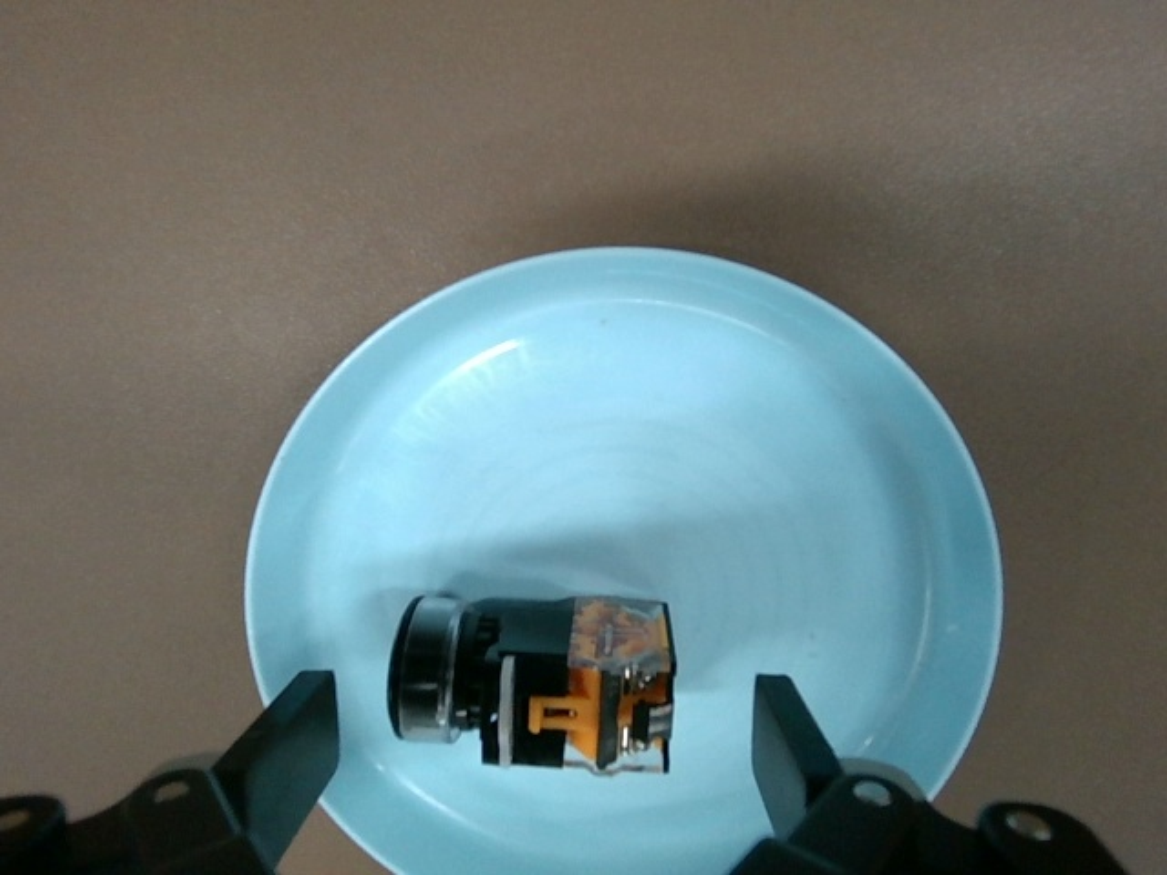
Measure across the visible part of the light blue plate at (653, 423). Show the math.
True size ≈ 18.0 cm
Edge pixels: (248, 562), (998, 562)
Apparent size = 998 - 248 = 750 px
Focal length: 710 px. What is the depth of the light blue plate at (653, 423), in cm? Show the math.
Distance from the camera = focal length * true size / apparent size = 710 * 18.0 / 750 = 17.0 cm
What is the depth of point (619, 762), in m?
0.162
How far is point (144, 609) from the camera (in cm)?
19.6
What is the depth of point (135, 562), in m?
0.193
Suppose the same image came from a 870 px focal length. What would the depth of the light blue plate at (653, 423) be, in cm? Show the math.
Distance from the camera = focal length * true size / apparent size = 870 * 18.0 / 750 = 20.9 cm
